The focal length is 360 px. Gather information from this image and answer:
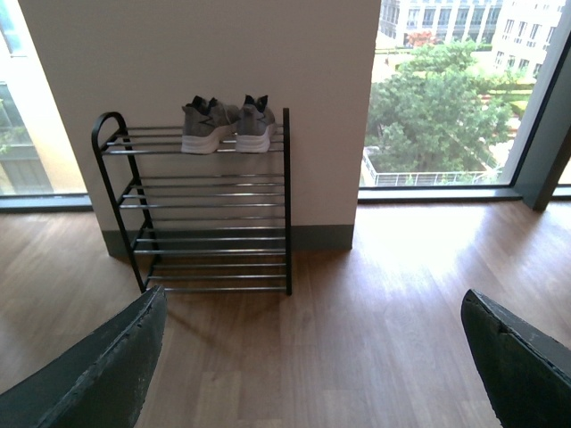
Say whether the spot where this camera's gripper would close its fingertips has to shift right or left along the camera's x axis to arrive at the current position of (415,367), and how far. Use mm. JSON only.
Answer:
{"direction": "right", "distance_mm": 338}

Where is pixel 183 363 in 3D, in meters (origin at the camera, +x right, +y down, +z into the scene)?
(-0.274, 0.388, 0.946)

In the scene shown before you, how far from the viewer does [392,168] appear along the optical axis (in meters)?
1.696

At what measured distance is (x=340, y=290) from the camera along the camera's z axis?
117.6cm

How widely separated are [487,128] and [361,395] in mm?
1330

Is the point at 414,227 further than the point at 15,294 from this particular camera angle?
Yes

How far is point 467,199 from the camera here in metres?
1.721

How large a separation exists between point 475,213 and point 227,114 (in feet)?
4.208

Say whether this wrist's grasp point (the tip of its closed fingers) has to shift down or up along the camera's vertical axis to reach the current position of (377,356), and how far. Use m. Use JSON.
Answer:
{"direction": "down", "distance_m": 0.356}

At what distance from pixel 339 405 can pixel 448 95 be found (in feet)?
4.286

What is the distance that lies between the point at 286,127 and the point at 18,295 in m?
1.033

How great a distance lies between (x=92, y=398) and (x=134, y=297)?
118.2 cm

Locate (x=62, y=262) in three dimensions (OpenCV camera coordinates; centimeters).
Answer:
(-81.2, 16.1, 128.5)

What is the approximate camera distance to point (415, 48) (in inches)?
55.11

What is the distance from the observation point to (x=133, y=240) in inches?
50.63

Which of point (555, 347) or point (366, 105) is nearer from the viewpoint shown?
point (555, 347)

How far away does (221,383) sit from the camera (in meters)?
0.902

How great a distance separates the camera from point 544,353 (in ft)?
0.240

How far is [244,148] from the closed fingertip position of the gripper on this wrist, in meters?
0.811

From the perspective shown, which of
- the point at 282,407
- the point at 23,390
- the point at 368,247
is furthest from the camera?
the point at 368,247

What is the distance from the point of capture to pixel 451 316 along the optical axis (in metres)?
1.091

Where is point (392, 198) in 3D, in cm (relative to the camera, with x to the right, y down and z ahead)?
(50.7, -9.5, 169.4)

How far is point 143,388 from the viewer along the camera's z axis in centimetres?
8.6

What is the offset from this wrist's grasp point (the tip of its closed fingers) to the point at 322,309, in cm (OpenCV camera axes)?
(10.6, 26.2, 100.2)

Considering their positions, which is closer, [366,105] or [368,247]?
[366,105]

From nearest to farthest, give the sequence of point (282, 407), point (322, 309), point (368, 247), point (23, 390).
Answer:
point (23, 390) → point (282, 407) → point (322, 309) → point (368, 247)

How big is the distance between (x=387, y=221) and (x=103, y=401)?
1547 millimetres
